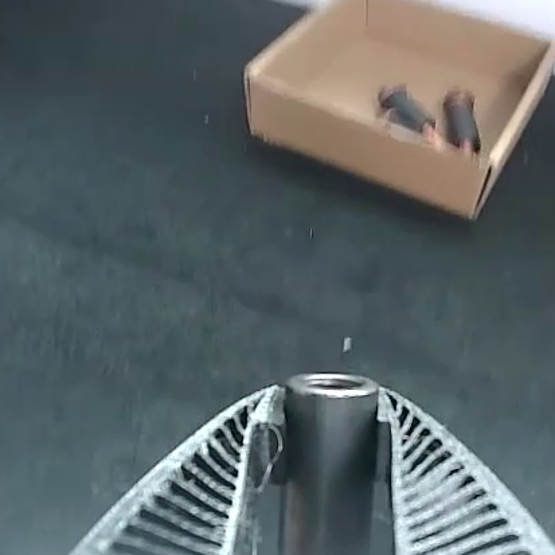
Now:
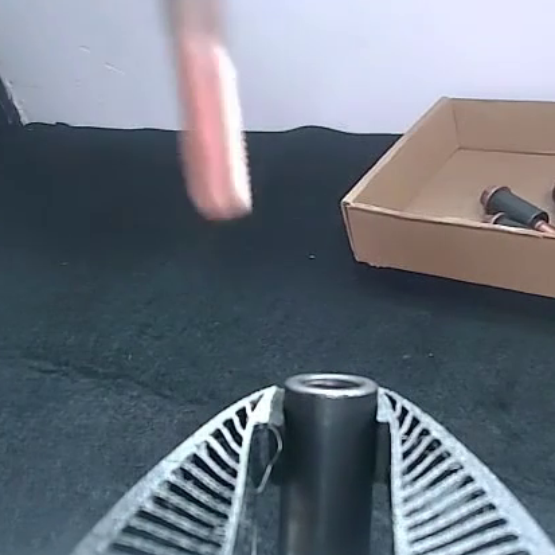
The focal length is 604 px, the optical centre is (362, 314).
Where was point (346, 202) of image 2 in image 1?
[249, 76]
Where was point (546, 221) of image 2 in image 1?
[433, 125]
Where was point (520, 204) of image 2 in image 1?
[413, 108]
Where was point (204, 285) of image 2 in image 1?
[91, 129]
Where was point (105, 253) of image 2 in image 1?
out of view
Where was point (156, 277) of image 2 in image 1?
[37, 111]
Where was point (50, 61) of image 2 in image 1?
out of view
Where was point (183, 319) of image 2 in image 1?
[66, 161]
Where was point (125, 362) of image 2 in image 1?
[3, 196]
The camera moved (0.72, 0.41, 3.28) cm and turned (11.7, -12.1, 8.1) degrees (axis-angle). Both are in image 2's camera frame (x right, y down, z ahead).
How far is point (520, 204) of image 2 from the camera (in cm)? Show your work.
Same point in image 1: (413, 108)
Lens distortion: small
Without the rotation = (413, 108) rotated by (-11.7, 12.1, -8.1) degrees = (519, 220)
Shift in y = 220 - 204 = 16 px
Pixels from centre = 220 - 314 = -94 px
Depth = (focal length * move down - pixels from centre * move ahead) / shift = (604 * 0.41 - (-94) * 3.28) / 16 = (247.64 - (-308.32)) / 16 = 555.96 / 16 = 34.7 cm
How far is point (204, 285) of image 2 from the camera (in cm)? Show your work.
Same point in image 1: (91, 129)
Lens distortion: small
Without the rotation = (91, 129) rotated by (-11.7, 12.1, -8.1) degrees = (227, 293)
Shift in x = 227 - 204 = 23 px
Pixels from centre = 227 - 362 = -135 px
Depth = (focal length * move right - pixels from centre * move ahead) / shift = (604 * 0.72 - (-135) * 3.28) / 23 = (434.88 - (-442.8)) / 23 = 877.68 / 23 = 38.2 cm
